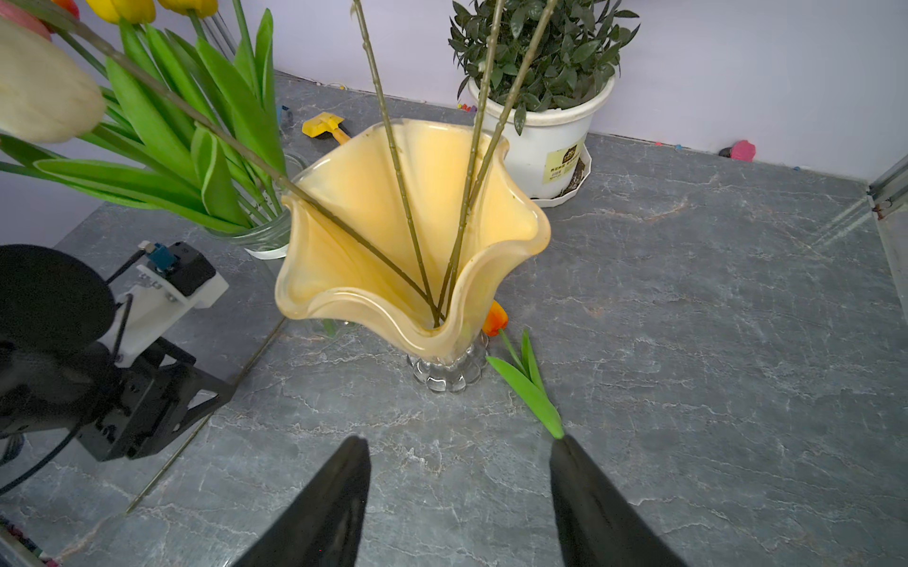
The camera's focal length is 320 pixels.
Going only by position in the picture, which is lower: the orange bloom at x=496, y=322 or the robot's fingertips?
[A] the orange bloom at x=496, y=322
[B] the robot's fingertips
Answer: B
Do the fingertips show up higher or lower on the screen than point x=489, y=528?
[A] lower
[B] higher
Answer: B
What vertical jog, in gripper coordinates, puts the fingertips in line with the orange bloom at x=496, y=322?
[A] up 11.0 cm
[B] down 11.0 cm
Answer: B
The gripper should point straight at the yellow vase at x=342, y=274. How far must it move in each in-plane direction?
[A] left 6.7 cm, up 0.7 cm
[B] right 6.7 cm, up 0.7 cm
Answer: A
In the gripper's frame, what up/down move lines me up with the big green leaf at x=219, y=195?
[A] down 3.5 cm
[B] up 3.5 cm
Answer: B
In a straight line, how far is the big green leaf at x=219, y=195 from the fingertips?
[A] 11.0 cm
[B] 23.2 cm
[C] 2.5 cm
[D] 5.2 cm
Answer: B
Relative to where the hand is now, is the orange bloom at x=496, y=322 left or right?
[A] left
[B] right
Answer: B
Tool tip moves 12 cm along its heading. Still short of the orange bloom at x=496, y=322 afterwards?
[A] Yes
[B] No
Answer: A
